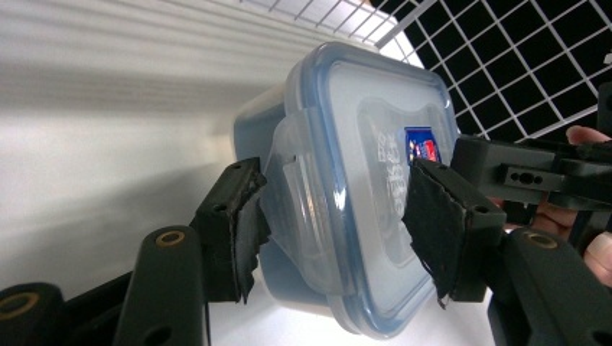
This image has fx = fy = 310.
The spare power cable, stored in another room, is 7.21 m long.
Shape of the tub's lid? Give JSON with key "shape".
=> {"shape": "rounded rectangle"}
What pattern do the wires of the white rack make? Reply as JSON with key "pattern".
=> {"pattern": "grid"}
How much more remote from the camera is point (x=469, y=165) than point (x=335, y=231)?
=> 0.060 meters.
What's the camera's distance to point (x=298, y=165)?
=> 0.077 meters.
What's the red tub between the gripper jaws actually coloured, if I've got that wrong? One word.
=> Blue
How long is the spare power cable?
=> 7.21 m long
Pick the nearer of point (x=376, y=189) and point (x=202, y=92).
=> Point (x=376, y=189).
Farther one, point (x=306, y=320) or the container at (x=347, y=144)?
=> Point (x=306, y=320).
